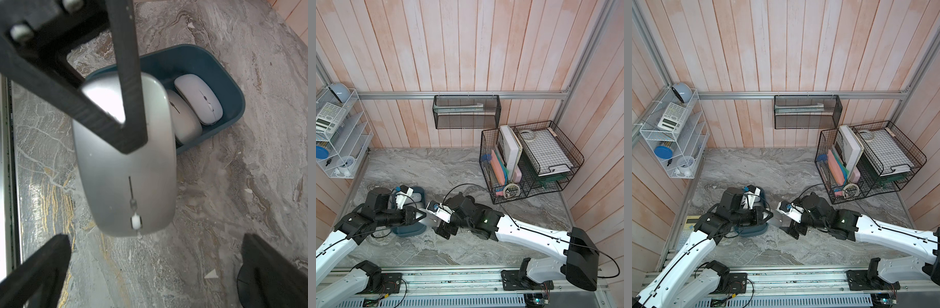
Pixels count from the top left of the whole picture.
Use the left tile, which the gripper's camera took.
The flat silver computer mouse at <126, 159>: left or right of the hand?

left

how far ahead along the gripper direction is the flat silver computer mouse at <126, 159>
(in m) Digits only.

0.026

